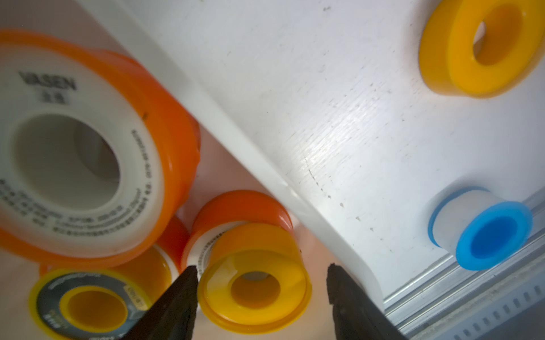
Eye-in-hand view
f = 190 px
**Sorting the image centre and the yellow spool seen at (x=458, y=71) by x descending, which comes first, the object or the centre?**
the object

**Tap the orange spool seen at (x=57, y=233) on its side farthest from the yellow spool seen at (x=458, y=71). Does it scoot right or left as the camera sees it?**
right

